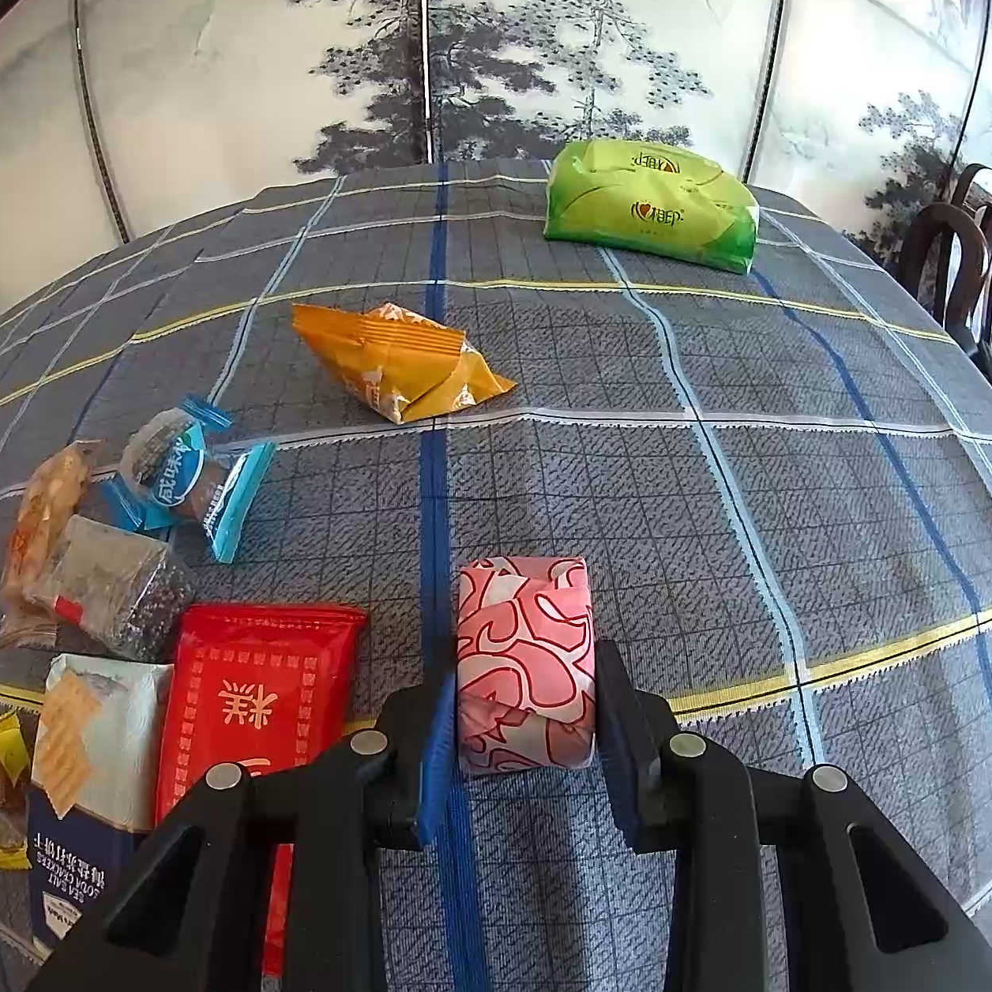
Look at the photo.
> If the robot picked up the blue packet at <170, 478>, would it need to carry it left or right to reach the pink patterned packet at <526, 631>?
right
> Fingers open to 1.8 cm. Is the pink patterned packet at <526, 631> too wide for them?
yes
> To put the red packet at <258, 695> where the pink patterned packet at <526, 631> is, should it go right or left in the photo?
right
